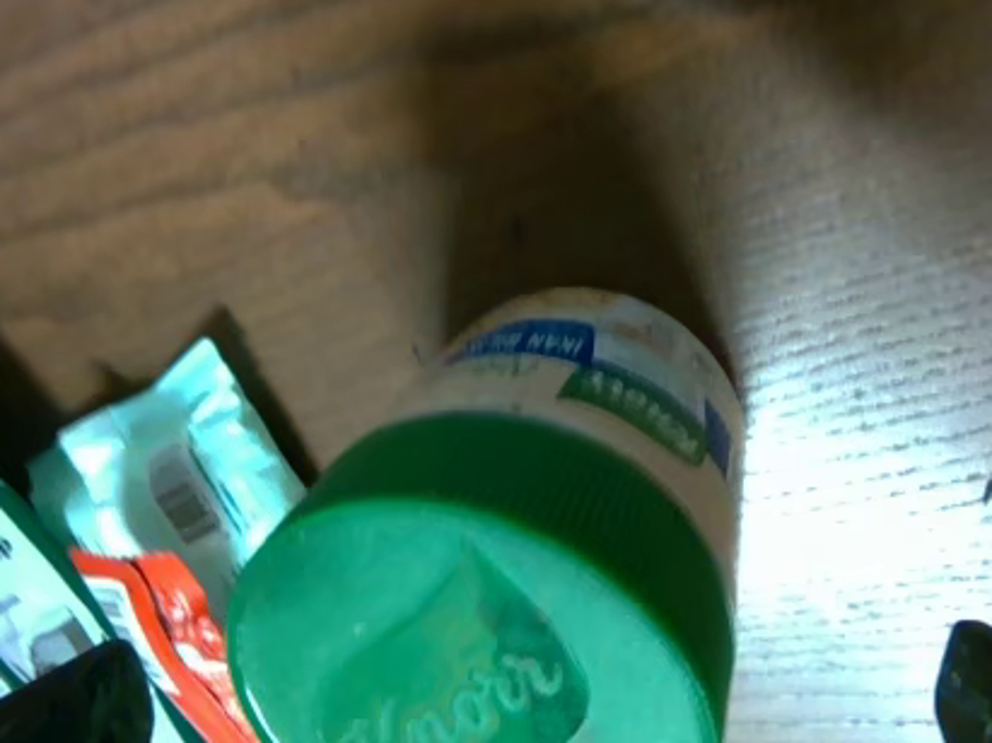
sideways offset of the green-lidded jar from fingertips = left: 0.5 centimeters
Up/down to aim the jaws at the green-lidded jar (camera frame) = up
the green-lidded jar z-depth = 8.9 centimeters
